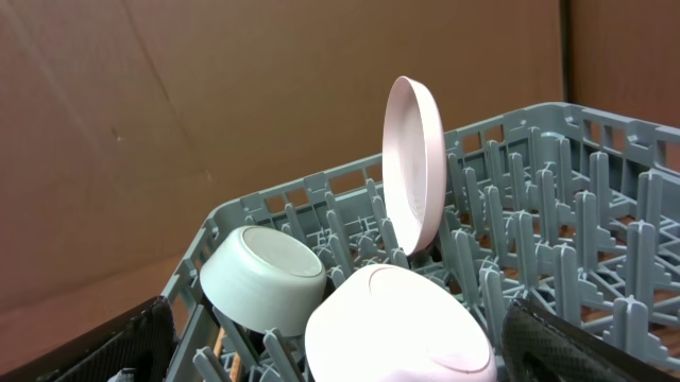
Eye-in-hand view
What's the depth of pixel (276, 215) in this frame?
Pixel (276, 215) sits about 468 millimetres away.
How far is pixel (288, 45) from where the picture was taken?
Roughly 541 millimetres.
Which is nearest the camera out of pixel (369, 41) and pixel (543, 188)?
The nearer one is pixel (543, 188).
